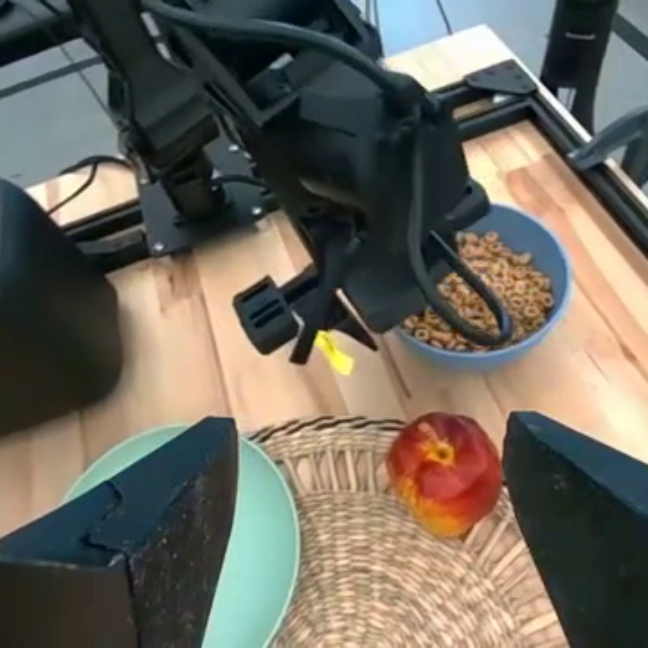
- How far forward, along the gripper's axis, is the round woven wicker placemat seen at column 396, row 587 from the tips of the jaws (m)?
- Roughly 0.219 meters
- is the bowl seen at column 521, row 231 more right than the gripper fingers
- Yes
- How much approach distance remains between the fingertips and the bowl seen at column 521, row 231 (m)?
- Roughly 0.379 meters
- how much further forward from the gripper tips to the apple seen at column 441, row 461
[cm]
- Roughly 21.5 centimeters
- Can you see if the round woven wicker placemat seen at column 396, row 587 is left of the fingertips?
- No
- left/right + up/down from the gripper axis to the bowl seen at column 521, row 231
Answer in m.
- Right 0.151 meters, down 0.038 meters
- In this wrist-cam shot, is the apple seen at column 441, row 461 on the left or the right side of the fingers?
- Right
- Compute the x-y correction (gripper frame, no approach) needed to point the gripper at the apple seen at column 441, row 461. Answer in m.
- Right 0.063 meters, down 0.151 meters
